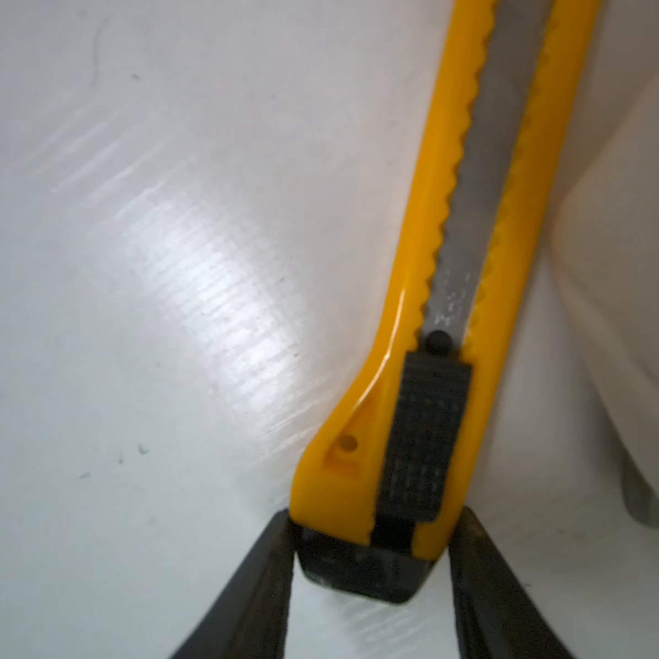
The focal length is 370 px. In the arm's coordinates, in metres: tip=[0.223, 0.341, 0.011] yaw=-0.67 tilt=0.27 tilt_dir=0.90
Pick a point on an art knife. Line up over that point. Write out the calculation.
Art knife: pixel (344, 456)
Spot straight below the gripper: (366, 534)
Error right in the image ≈ -0.006 m
Error up in the image ≈ 0.025 m
Image right, in the arm's axes = (cos(yaw), sin(yaw)) = (cos(-0.67), sin(-0.67)) = (0.784, -0.621)
Image up, in the arm's axes = (-sin(yaw), cos(yaw)) = (0.621, 0.784)
Move = error right · image right + error up · image up = -0.006 · (0.784, -0.621) + 0.025 · (0.621, 0.784) = (0.011, 0.023) m
New position = tip + move = (0.223, 0.341) + (0.011, 0.023) = (0.234, 0.364) m
Distance to move = √(0.011² + 0.023²) = 0.025 m
Lined up before moving (within 0.02 m)? 0.025 ≥ 0.02, so no
